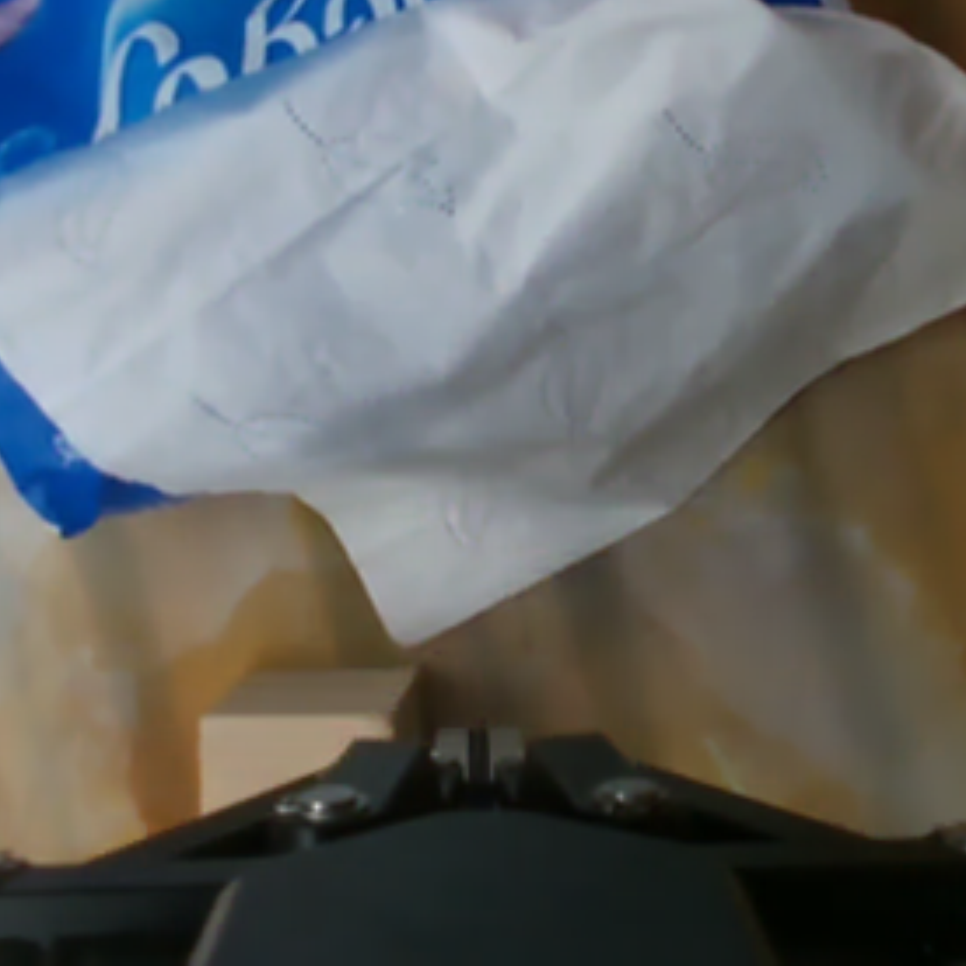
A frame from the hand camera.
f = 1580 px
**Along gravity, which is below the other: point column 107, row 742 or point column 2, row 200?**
point column 107, row 742

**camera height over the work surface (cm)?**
27.1

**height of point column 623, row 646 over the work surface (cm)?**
0.0

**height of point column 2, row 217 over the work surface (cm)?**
5.3

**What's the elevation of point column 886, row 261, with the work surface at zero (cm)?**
3.1

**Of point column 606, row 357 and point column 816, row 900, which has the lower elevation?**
point column 606, row 357

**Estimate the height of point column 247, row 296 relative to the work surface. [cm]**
5.3

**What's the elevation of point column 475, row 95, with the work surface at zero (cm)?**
5.5

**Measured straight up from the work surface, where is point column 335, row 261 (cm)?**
5.3

